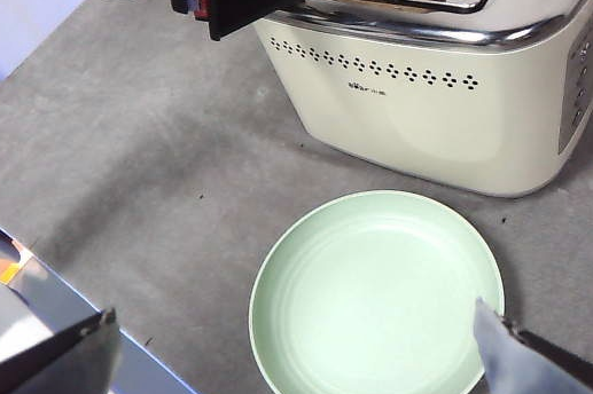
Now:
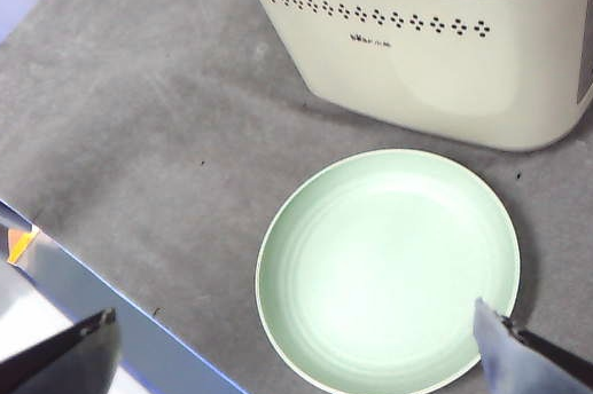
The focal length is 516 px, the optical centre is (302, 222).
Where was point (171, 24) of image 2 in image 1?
[176, 65]
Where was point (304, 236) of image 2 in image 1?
[298, 271]
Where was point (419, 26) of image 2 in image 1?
[412, 78]
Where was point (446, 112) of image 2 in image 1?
[436, 158]
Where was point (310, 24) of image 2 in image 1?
[311, 71]
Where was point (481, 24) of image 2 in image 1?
[469, 78]
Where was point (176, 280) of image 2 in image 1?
[169, 310]
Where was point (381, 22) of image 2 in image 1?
[377, 72]
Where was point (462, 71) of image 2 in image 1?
[452, 120]
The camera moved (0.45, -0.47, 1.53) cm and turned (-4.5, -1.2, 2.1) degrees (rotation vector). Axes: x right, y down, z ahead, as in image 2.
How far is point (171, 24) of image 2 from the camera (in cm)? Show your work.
Match in image 1: (176, 65)
Lens distortion: small
Without the rotation = (176, 65) rotated by (4.5, 1.2, -2.1) degrees = (178, 25)
Shift in x = 178 - 171 = 7 px, too small to triangulate
Depth by eye: about 65.2 cm
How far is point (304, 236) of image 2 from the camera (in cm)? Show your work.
Match in image 1: (298, 271)
Lens distortion: small
Without the rotation = (298, 271) rotated by (4.5, 1.2, -2.1) degrees = (310, 230)
Shift in x = 310 - 304 = 6 px, too small to triangulate
Depth by eye: about 43.9 cm
